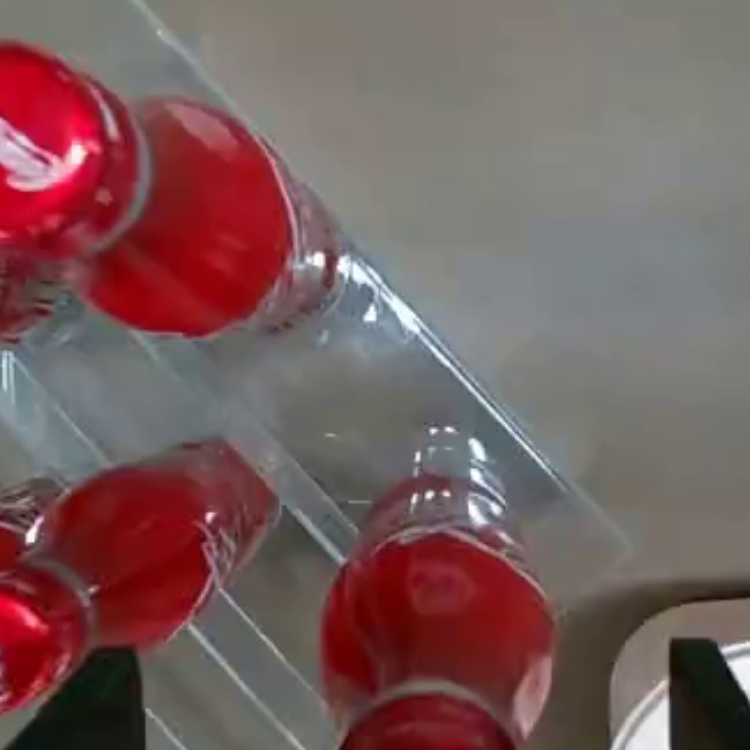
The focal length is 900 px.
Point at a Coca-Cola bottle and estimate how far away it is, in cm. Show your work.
Pixel: (128, 555)
Opposite edges: (44, 524), (154, 645)
Size in the image = sqrt((154 - 44)^2 + (645 - 524)^2) = 164 px
Real size ≈ 4.1 cm
Depth = focal length * real size / size in the image = 900 * 4.1 / 164 = 22.5 cm
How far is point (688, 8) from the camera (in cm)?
44.1
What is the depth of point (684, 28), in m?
0.441
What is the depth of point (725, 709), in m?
0.113
